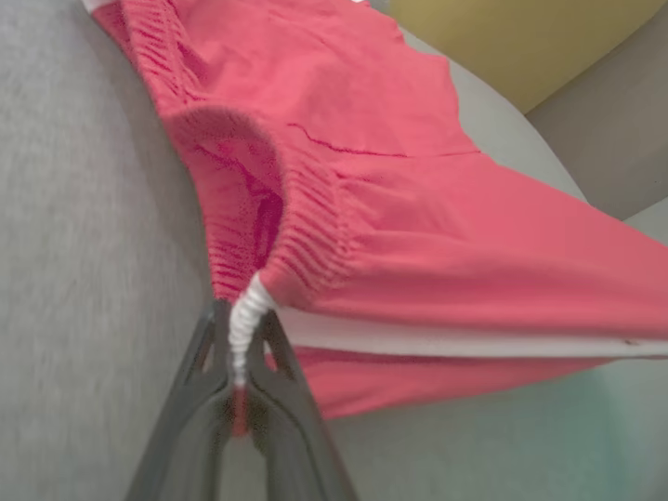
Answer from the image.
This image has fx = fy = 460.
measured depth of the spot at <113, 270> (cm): 13
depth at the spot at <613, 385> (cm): 35
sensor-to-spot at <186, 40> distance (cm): 17
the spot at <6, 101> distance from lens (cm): 13
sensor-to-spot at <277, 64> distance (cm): 22
